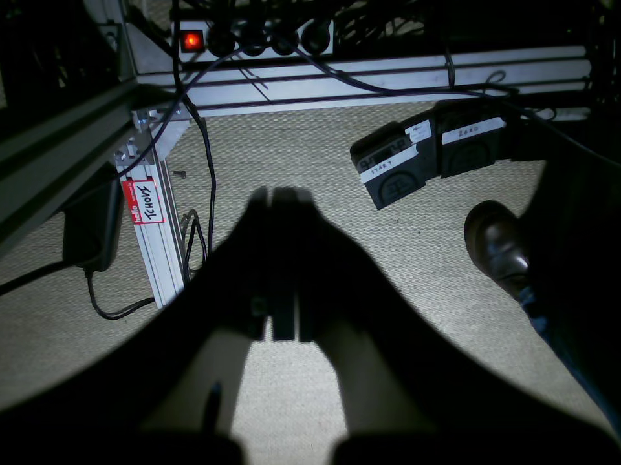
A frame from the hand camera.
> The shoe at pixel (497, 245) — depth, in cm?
63 cm
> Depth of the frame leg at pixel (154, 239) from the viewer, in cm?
52 cm
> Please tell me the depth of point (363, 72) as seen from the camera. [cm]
46 cm
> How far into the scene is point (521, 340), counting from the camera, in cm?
84 cm
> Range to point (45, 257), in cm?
59 cm
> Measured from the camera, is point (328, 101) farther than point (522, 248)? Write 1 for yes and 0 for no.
0
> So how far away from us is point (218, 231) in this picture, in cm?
59 cm
